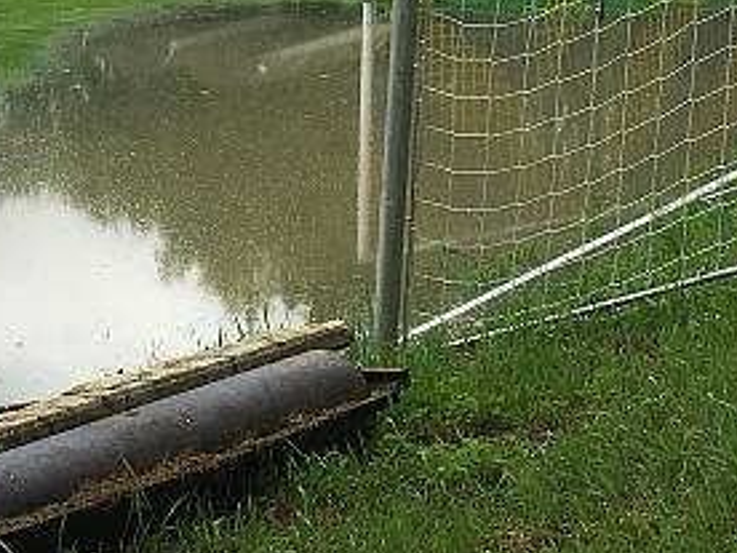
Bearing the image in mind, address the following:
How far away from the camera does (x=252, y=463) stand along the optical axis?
17.4 ft

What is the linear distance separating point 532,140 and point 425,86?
63.5 inches

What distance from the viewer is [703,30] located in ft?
47.9

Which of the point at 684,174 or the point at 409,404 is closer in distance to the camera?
the point at 409,404

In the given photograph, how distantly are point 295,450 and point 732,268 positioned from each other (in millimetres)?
1867

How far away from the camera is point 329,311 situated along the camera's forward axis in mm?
7488

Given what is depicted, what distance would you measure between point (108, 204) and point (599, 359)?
150 inches

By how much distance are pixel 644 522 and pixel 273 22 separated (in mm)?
12746

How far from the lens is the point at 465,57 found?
13.6m

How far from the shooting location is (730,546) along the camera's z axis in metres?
4.28

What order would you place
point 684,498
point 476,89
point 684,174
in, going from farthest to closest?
point 476,89 → point 684,174 → point 684,498

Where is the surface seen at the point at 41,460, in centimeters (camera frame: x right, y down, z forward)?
(-78, 44, 499)

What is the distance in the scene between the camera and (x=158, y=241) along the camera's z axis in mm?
8519

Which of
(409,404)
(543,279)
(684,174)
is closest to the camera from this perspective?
(409,404)

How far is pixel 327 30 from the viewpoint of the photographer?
16.5 m

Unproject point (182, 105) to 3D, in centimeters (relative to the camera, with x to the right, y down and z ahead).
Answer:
(-108, -100, 1229)

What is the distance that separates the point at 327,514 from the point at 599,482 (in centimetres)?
68

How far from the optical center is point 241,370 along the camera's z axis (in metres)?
5.74

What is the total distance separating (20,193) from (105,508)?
4.69m

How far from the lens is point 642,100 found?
40.3 feet

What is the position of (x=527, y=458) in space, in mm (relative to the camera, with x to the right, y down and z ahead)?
(377, 434, 5166)

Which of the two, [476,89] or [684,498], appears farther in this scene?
[476,89]

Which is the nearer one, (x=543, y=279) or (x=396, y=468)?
(x=396, y=468)
